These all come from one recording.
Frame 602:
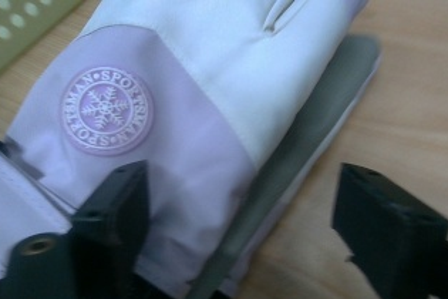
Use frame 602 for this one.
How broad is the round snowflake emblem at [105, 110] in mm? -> 27 mm
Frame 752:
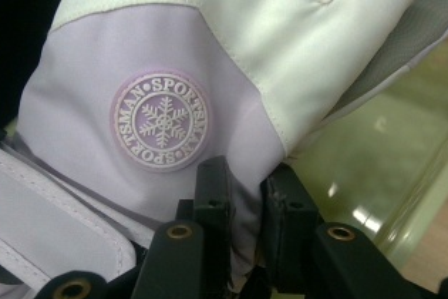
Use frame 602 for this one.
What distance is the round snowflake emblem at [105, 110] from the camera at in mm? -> 91 mm
